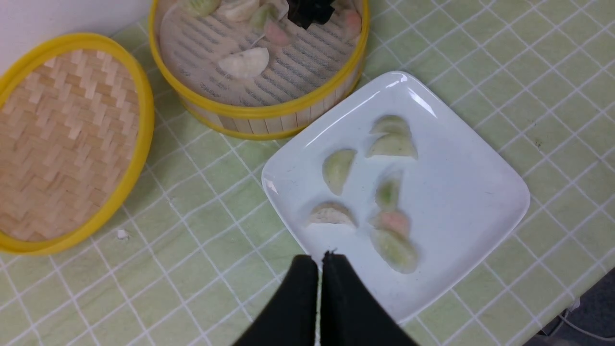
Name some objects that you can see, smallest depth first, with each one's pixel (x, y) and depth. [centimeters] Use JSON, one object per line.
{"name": "white dumpling", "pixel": [399, 253], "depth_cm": 45.1}
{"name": "white dumpling", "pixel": [327, 212], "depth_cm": 47.0}
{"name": "round bamboo steamer basket", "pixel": [285, 119], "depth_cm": 47.9}
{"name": "white dumpling", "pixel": [336, 167], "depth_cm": 48.9}
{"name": "white square plate", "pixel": [461, 200], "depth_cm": 48.9}
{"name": "white dumpling", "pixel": [387, 192], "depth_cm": 49.2}
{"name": "white dumpling", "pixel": [391, 144], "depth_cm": 49.3}
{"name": "white dumpling", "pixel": [391, 124], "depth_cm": 50.5}
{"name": "white dumpling", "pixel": [251, 63], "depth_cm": 50.7}
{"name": "woven bamboo steamer lid", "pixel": [77, 121], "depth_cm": 51.3}
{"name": "green dumpling", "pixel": [257, 21], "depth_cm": 53.1}

